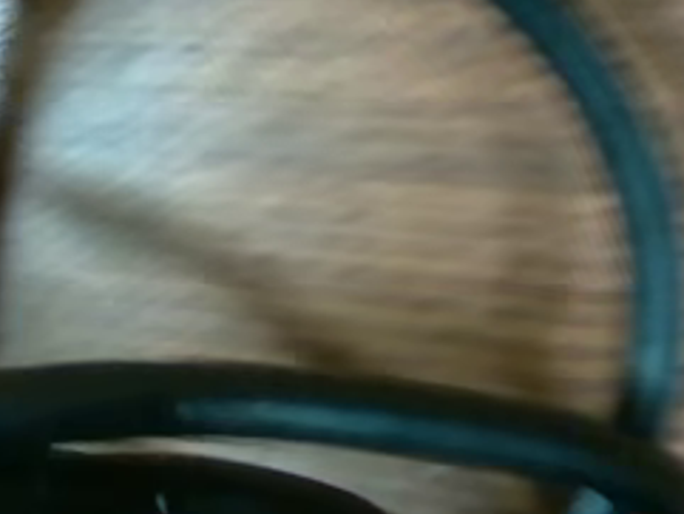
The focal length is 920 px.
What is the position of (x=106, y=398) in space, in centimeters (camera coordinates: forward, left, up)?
(6.6, 1.7, -1.0)

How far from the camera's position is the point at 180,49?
4.00 inches

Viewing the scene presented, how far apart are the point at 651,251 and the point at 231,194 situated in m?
0.043

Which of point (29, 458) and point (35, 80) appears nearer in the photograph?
point (29, 458)

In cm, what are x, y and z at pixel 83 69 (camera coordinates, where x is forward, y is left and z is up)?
(10.4, 3.0, 2.2)

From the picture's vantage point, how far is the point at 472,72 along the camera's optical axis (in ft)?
0.316

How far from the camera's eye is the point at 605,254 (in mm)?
97

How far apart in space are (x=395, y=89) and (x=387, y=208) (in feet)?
0.041

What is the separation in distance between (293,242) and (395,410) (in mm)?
32

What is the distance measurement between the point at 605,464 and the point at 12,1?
0.081m

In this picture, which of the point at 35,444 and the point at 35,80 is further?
the point at 35,80

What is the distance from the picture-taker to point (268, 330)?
0.106m

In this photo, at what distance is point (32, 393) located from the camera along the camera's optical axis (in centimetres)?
6.4

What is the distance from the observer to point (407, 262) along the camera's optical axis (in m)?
0.101

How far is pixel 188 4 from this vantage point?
3.96 inches

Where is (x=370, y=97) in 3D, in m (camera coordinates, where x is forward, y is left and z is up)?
(0.099, -0.003, 0.017)

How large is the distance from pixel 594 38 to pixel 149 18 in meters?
0.047

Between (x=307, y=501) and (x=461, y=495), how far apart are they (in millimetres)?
25

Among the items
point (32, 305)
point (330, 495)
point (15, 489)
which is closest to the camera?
point (15, 489)

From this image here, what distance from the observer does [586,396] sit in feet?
0.329

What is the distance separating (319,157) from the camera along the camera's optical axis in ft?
0.331

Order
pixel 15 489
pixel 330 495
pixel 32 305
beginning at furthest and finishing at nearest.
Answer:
pixel 32 305, pixel 330 495, pixel 15 489

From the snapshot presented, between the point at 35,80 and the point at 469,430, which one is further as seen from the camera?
the point at 35,80
